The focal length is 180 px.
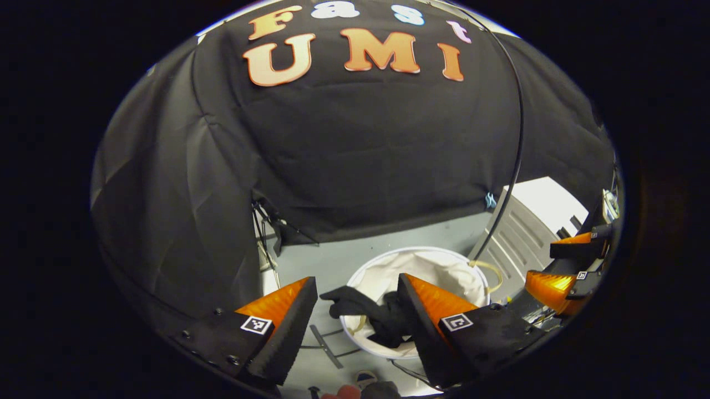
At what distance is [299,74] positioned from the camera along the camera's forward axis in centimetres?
52.0

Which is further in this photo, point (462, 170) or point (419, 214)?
point (419, 214)

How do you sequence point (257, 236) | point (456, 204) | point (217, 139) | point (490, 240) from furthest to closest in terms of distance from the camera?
point (456, 204)
point (257, 236)
point (490, 240)
point (217, 139)

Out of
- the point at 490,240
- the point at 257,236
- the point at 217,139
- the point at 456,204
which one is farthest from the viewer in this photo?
the point at 456,204

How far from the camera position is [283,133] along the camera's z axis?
0.706 meters

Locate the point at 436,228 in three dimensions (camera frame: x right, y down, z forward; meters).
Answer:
(0.620, 0.229, 1.241)

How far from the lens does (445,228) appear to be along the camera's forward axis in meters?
1.229

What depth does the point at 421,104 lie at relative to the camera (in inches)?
25.85

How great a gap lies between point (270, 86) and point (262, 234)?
89.4 centimetres

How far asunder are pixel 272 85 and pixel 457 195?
4.264 feet

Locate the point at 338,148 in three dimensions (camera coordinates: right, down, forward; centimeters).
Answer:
(-7.6, -28.0, 79.4)

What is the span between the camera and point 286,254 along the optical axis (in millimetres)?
1081

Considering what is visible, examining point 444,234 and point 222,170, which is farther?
point 444,234

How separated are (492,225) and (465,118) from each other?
641mm

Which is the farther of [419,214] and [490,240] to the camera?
[419,214]

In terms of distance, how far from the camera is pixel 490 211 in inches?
51.55

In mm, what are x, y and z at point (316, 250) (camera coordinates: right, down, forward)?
(-254, 366, 1117)

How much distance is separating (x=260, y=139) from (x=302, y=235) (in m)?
0.704

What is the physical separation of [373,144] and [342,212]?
0.505m

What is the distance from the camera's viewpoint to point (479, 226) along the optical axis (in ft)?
3.951

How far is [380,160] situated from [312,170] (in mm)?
344

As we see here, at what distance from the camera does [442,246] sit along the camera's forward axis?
1102 millimetres

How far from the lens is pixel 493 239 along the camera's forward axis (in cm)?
69.7
